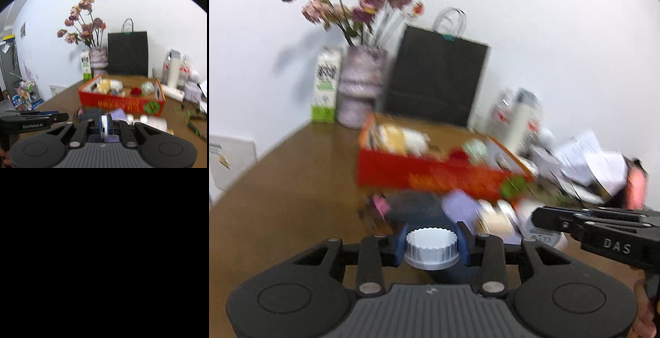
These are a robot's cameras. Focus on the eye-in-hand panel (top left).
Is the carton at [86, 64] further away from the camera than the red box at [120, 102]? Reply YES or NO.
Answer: YES.
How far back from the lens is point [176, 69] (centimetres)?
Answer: That's 39 centimetres.
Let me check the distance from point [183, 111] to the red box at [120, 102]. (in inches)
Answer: roughly 11 inches
